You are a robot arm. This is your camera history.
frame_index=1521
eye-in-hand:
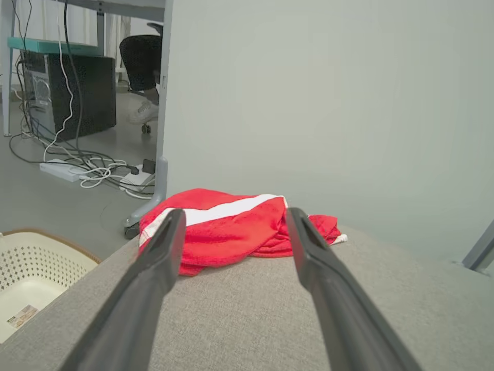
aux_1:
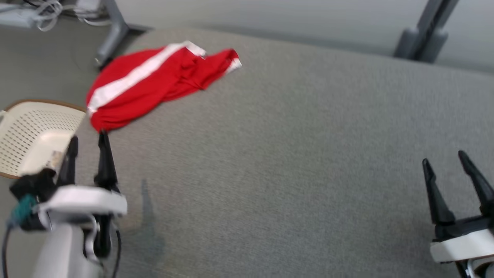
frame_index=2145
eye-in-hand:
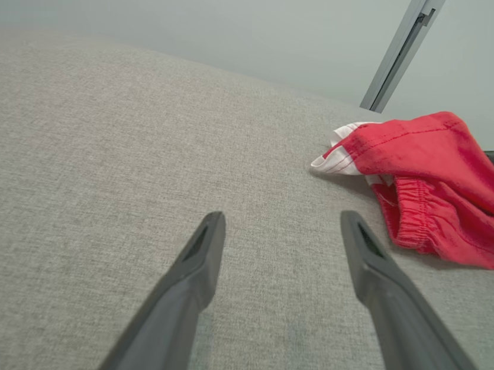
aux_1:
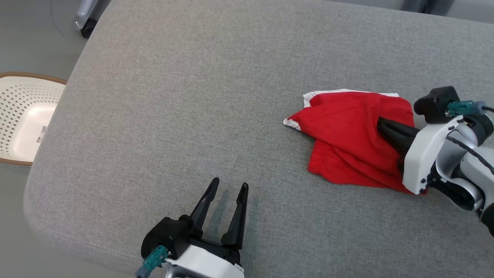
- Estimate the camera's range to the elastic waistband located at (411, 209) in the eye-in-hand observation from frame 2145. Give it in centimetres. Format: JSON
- {"result_cm": 18.0}
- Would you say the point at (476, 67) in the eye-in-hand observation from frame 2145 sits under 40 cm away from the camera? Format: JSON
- {"result": false}
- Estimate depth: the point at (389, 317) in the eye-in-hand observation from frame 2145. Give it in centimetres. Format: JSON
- {"result_cm": 6.4}
